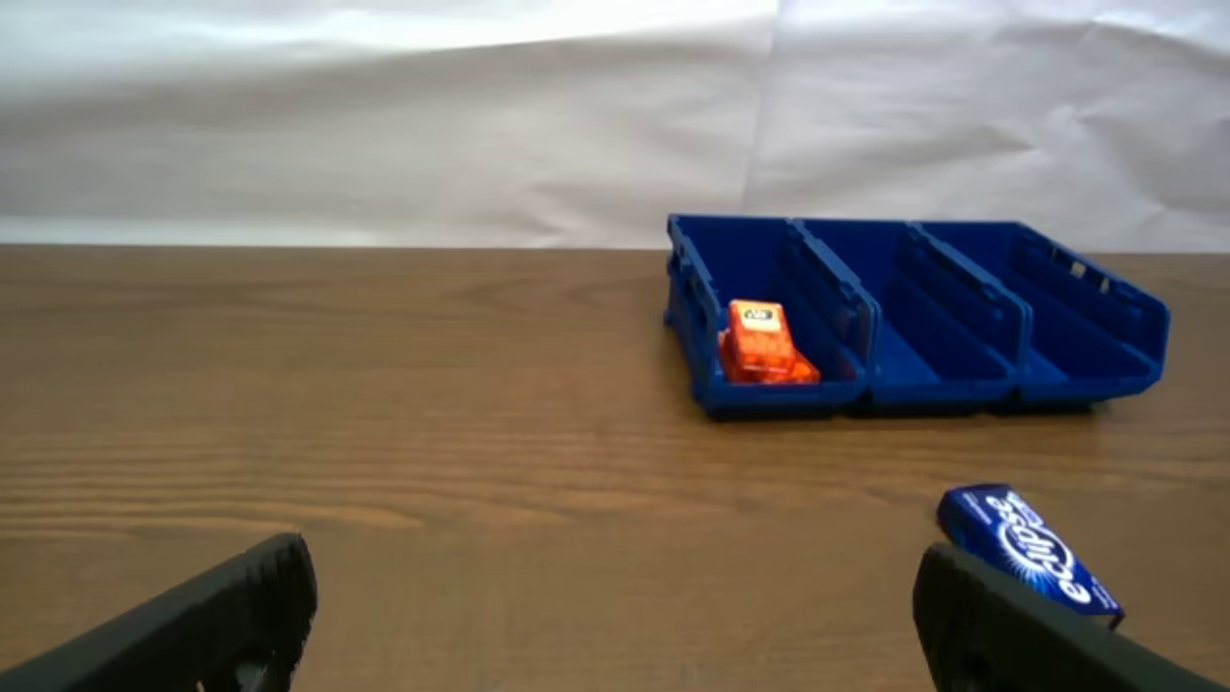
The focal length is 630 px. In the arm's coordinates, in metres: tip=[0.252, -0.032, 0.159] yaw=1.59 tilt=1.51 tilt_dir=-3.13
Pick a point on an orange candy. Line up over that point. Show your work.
Orange candy: at (767, 343)
Going straight down, the gripper lands: below the image
Error right in the image ≈ 0.093 m
Error up in the image ≈ 0.280 m
Image right, in the arm's axes = (cos(yaw), sin(yaw)) = (cos(1.59), sin(1.59)) = (-0.019, 1.000)
Image up, in the arm's axes = (-sin(yaw), cos(yaw)) = (-1.000, -0.019)
Move = error right × image right + error up × image up = 0.093 × (-0.019, 1.000) + 0.280 × (-1.000, -0.019) = (-0.282, 0.088) m
New position = tip + move = (0.252, -0.032) + (-0.282, 0.088) = (-0.030, 0.056) m
Length of the move = √((-0.282)² + 0.088²) = 0.295 m
Already lined up (within 0.02 m)? 0.295 ≥ 0.02, so no
